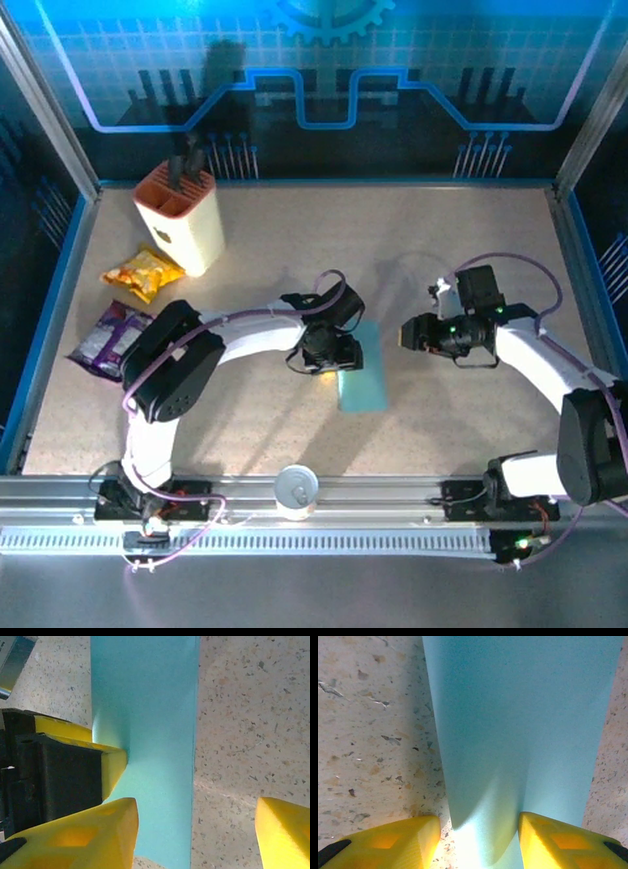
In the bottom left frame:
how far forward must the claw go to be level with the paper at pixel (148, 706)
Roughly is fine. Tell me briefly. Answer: Approx. 11 centimeters.
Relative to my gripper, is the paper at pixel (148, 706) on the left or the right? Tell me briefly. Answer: Left, that's it.
